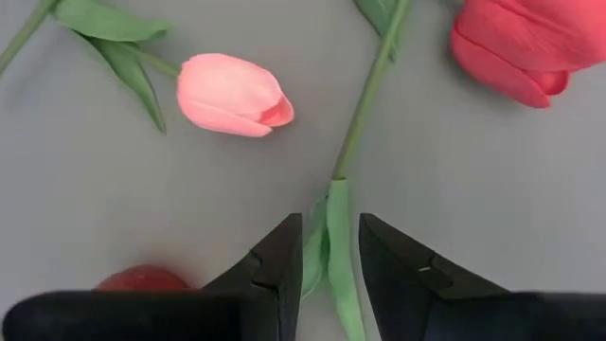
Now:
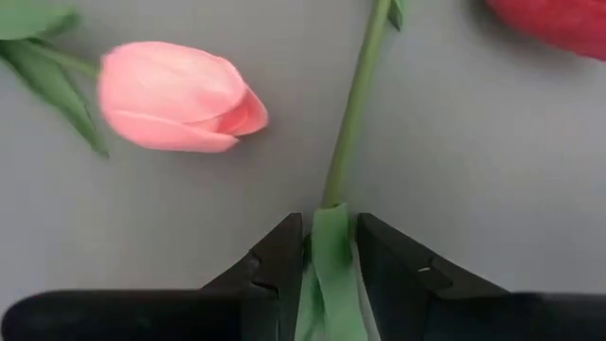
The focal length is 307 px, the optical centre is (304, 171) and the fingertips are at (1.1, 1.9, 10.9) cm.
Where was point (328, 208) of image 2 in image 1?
[337, 180]
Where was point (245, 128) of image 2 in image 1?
[277, 121]
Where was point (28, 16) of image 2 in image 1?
[131, 26]
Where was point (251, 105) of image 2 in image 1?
[283, 105]
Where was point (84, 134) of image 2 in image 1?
[150, 113]
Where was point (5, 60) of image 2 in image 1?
[98, 51]
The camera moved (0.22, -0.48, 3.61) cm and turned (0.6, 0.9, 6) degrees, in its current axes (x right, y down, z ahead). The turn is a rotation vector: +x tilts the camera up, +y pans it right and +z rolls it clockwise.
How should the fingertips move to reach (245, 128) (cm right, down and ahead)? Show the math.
Same point in image 1: (277, 121)
Lens distortion: small
Without the rotation = (277, 121) rotated by (-0.6, -0.9, -6) degrees = (267, 128)
Parallax in x = 267 − 245 = 22 px
Pixels from centre = 267 − 304 = -37 px
Depth = (focal length × move right − pixels from centre × move ahead) ÷ parallax = (307 × 0.22 − (-37) × 3.61) ÷ 22 = (67.54 − (-133.57)) ÷ 22 = 201.11 ÷ 22 = 9.1 cm
Right of the camera = (x − centre x) × depth ÷ focal length = (245 − 304) × 9.1 ÷ 307 = -1.7 cm
Down from the camera = (y − centre y) × depth ÷ focal length = (128 − 171) × 9.1 ÷ 307 = -1.3 cm
Offset = (right, down, depth) − fingertips = (-1.7, -1.3, 9.1) − (1.1, 1.9, 10.9) = (-2.8, -3.2, -1.8) cm
Between the fingers? no
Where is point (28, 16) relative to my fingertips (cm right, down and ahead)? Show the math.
Same point in image 1: (131, 26)
Lens distortion: small
Without the rotation = (131, 26) rotated by (-0.6, -0.9, -6) degrees = (111, 48)
Parallax in x = 111 − 28 = 83 px
Pixels from centre = 111 − 304 = -193 px
Depth = (focal length × move right − pixels from centre × move ahead) ÷ parallax = (307 × 0.22 − (-193) × 3.61) ÷ 83 = (67.54 − (-696.73)) ÷ 83 = 764.27 ÷ 83 = 9.2 cm
Right of the camera = (x − centre x) × depth ÷ focal length = (28 − 304) × 9.2 ÷ 307 = -8.3 cm
Down from the camera = (y − centre y) × depth ÷ focal length = (16 − 171) × 9.2 ÷ 307 = -4.6 cm
Offset = (right, down, depth) − fingertips = (-8.3, -4.6, 9.2) − (1.1, 1.9, 10.9) = (-9.4, -6.5, -1.7) cm
Between the fingers? no
